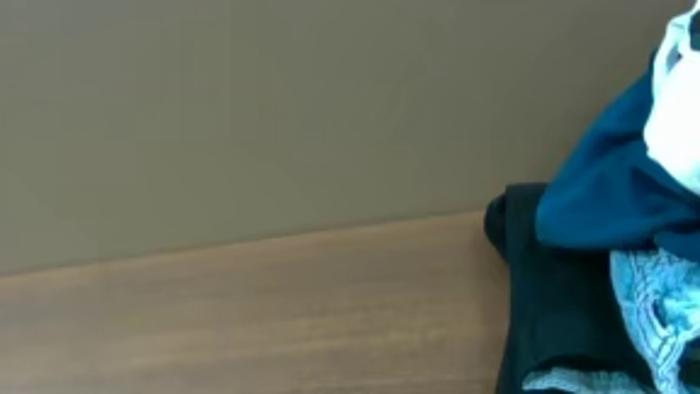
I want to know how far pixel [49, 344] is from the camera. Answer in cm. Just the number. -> 56.4
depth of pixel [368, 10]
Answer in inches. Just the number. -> 22.4
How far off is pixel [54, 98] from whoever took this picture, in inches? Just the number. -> 24.6
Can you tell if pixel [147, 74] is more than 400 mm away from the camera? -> Yes
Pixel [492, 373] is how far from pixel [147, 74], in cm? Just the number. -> 35.1
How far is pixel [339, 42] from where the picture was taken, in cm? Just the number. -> 58.2
